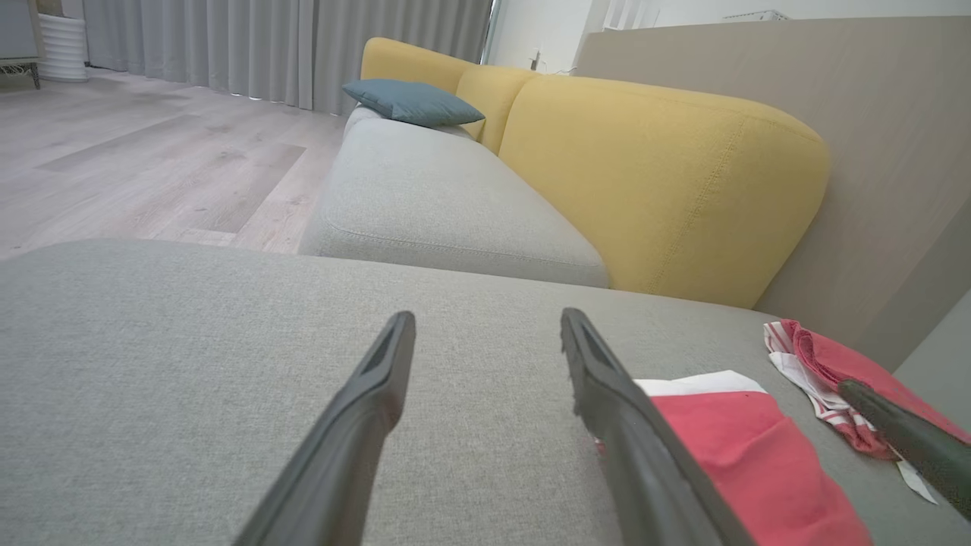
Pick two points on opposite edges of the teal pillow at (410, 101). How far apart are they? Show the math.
True size: about 65.1 cm
Opposite edges: (342, 87), (483, 117)
Apparent size = sqrt((483 - 342)^2 + (117 - 87)^2) = 144 px
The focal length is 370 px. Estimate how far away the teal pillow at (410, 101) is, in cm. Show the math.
Depth = focal length * true size / apparent size = 370 * 65.1 / 144 = 167.3 cm
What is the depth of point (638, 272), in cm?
72.8
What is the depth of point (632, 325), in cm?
41.9
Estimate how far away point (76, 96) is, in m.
1.919
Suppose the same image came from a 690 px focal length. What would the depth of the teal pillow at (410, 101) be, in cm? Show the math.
Depth = focal length * true size / apparent size = 690 * 65.1 / 144 = 311.9 cm
